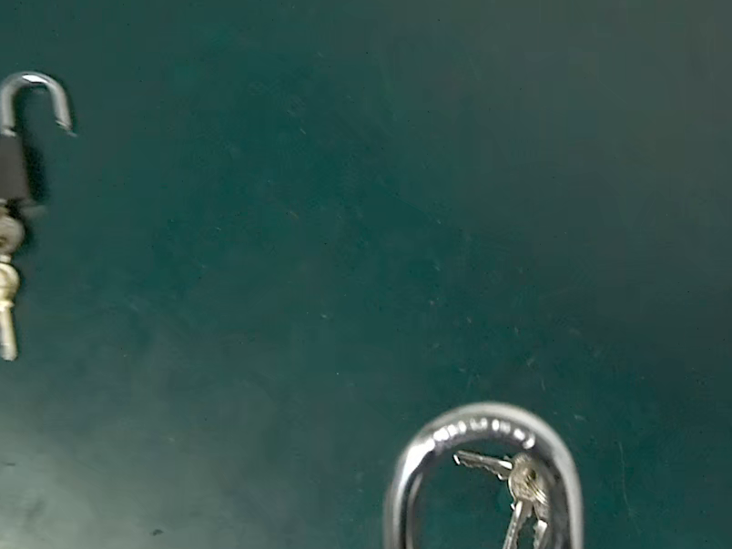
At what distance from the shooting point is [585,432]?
0.27 meters

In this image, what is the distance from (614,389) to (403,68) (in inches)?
7.06

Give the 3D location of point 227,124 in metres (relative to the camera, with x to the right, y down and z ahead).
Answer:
(-0.062, -0.068, 0.310)

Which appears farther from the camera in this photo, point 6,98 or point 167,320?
point 6,98

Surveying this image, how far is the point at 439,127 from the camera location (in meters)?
0.30

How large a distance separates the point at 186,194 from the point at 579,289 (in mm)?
188

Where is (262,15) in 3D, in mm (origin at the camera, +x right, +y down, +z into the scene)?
(-48, -123, 322)

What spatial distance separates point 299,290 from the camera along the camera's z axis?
0.948 feet

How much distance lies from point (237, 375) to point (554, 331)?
14.2 cm

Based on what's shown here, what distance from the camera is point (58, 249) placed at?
301mm

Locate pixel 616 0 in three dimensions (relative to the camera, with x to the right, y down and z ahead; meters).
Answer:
(0.137, -0.140, 0.312)

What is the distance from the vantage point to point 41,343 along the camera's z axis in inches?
11.52

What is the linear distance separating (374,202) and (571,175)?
98 millimetres

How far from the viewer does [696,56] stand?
0.30 m

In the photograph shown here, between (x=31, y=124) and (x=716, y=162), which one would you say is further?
(x=31, y=124)

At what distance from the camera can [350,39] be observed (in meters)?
0.32

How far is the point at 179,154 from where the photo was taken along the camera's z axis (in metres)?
0.31

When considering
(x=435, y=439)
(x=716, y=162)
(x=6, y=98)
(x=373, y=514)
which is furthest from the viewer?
(x=6, y=98)

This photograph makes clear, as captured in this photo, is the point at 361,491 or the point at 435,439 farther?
the point at 361,491

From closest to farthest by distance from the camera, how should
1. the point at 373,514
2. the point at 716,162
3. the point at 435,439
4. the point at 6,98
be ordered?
the point at 435,439 < the point at 373,514 < the point at 716,162 < the point at 6,98

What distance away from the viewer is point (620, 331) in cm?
27.3

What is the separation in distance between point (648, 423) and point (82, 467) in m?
0.24

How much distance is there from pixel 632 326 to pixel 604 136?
0.302 ft
